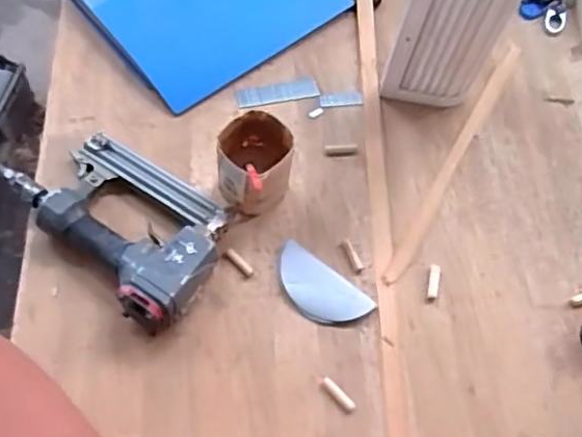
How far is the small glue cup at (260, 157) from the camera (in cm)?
68.8
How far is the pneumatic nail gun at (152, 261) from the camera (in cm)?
67.2
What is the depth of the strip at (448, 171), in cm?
75.1
